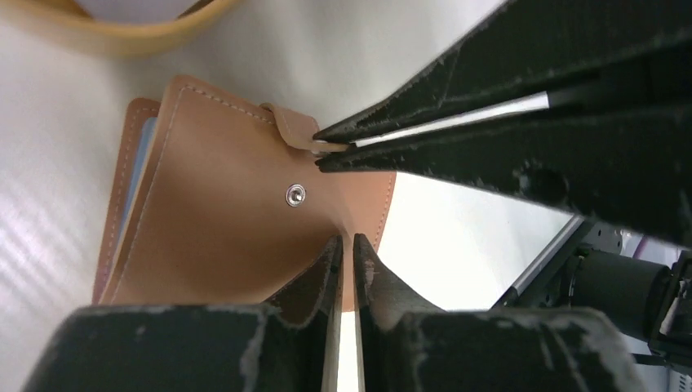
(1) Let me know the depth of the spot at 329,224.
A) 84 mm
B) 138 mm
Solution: B) 138 mm
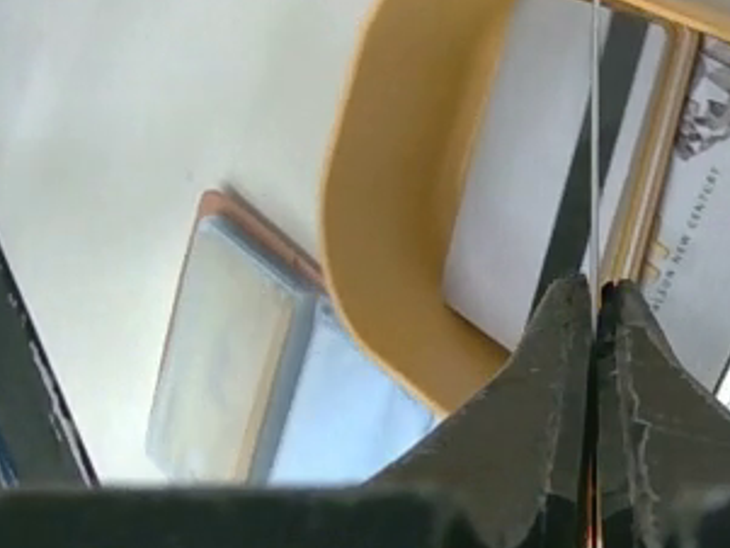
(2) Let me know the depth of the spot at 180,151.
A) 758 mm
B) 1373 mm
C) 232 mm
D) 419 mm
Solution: D) 419 mm
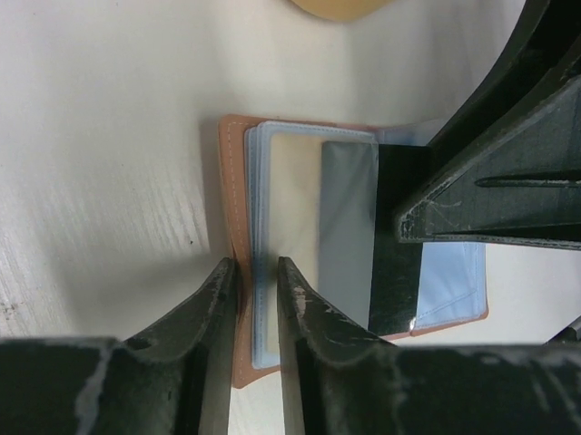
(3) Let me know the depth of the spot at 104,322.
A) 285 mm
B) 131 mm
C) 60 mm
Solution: B) 131 mm
